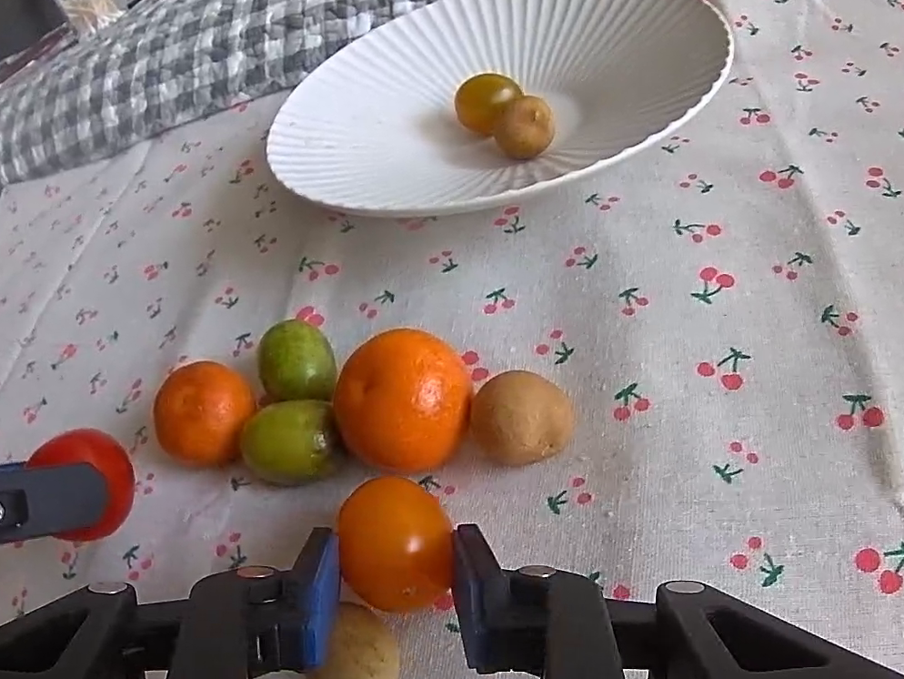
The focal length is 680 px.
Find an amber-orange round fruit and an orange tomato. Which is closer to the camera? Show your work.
Amber-orange round fruit: at (403, 392), depth ≈ 18.7 cm
Orange tomato: at (393, 532), depth ≈ 13.9 cm
Depths: 13.9 < 18.7
Closer to the camera: orange tomato
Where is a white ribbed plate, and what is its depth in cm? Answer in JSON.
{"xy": [625, 55], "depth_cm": 28.5}
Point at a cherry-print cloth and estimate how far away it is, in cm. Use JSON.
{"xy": [832, 327], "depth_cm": 18.0}
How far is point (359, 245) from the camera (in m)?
0.29
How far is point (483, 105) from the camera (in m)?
0.29
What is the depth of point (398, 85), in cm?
33.6
